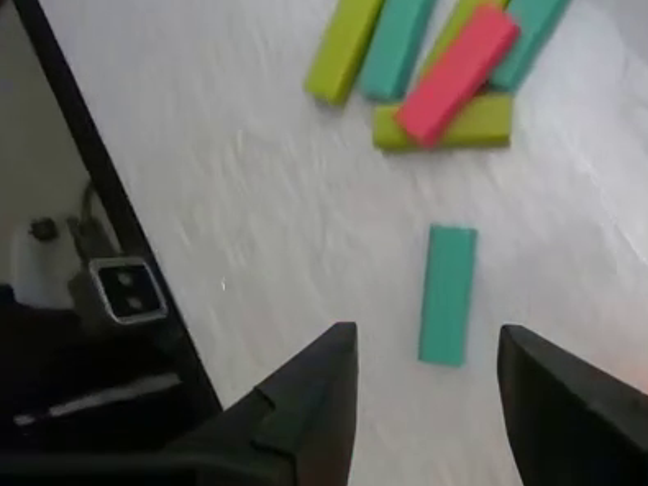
Right now, the single teal block is 188 mm from the gripper tips.
